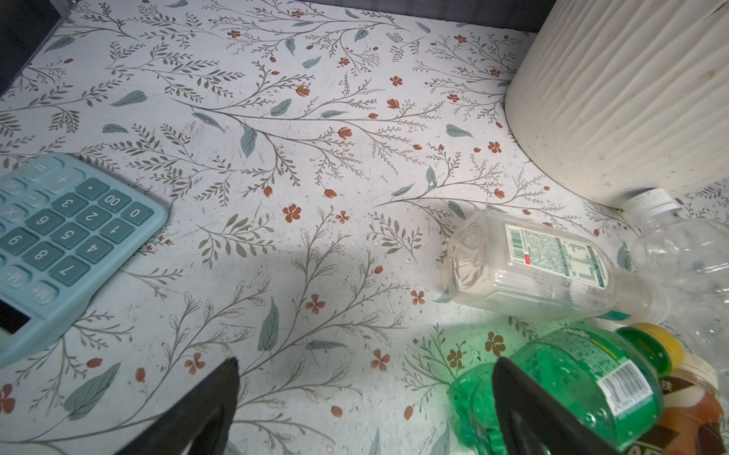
<question>If the teal calculator at column 77, row 222 were pushed straight away from the green bottle at column 601, row 370, which way would it move from the camera's view, left or right? Return JSON.</question>
<answer>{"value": "left"}</answer>
<question>Suppose each object is pasted where the other one was. Is the green bottle at column 601, row 370 now to the right or left of the teal calculator at column 77, row 222? Return JSON.</question>
<answer>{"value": "left"}</answer>
<question>If this photo were flipped upside down, would the teal calculator at column 77, row 222 appear above the green bottle at column 601, row 370? Return JSON.</question>
<answer>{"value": "no"}</answer>
